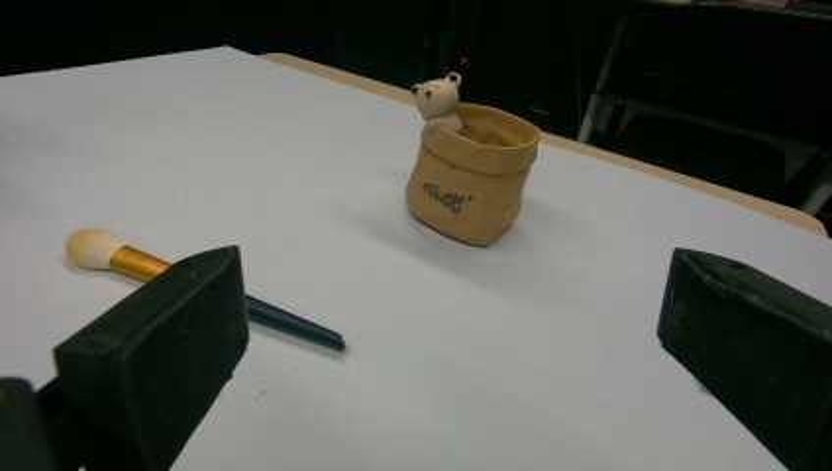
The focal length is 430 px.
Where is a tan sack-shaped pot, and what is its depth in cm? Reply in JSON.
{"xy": [464, 195], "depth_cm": 27.9}
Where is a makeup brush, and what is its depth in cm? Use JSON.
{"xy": [97, 250], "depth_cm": 24.4}
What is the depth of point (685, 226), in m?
0.351
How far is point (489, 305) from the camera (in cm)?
25.6
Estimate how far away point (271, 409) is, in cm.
19.0
